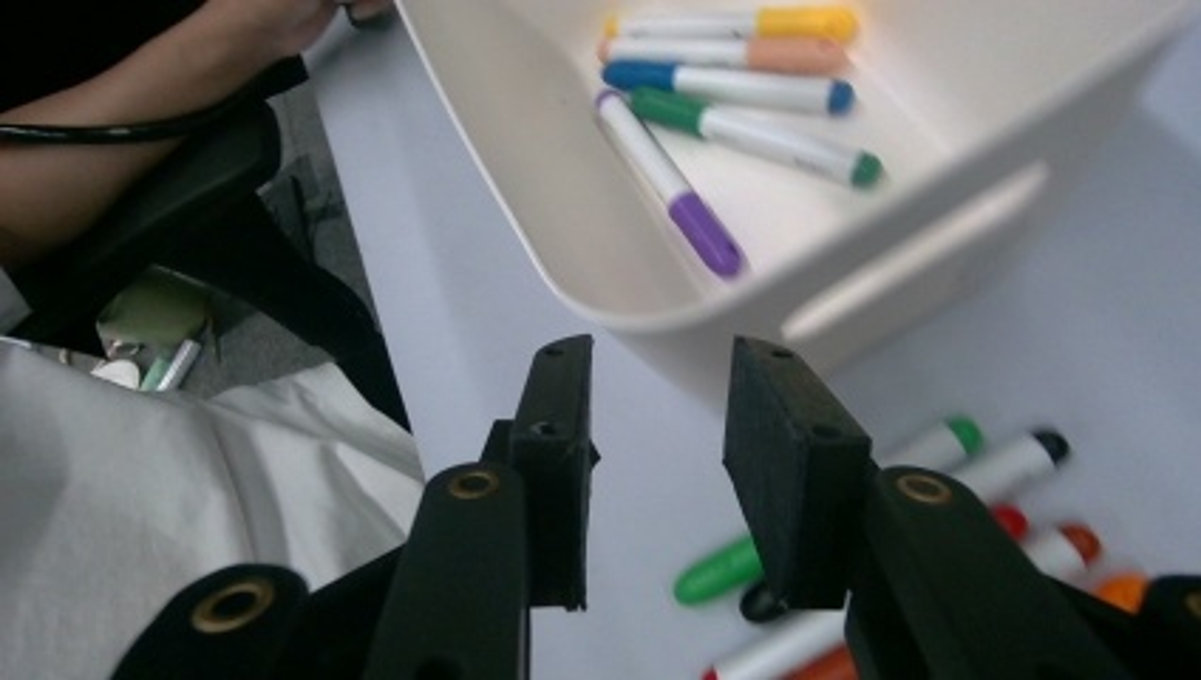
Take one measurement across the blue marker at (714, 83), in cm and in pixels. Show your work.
True size ≈ 13.0 cm
Opposite edges: (605, 71), (852, 99)
Size in pixels = √((852 - 605)² + (99 - 71)²) = 249 px
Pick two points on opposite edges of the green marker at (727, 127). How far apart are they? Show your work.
True size ≈ 13.0 cm
Opposite edges: (633, 98), (879, 175)
Size in pixels = √((879 - 633)² + (175 - 98)²) = 258 px
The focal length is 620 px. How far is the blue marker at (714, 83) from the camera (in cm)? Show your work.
Distance = focal length · true size / size in pixels = 620 · 13.0 / 249 = 32.4 cm
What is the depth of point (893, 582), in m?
0.062
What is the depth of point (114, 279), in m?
0.446
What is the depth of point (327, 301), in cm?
60.2
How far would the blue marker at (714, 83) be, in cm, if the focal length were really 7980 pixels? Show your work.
Distance = focal length · true size / size in pixels = 7980 · 13.0 / 249 = 416.6 cm
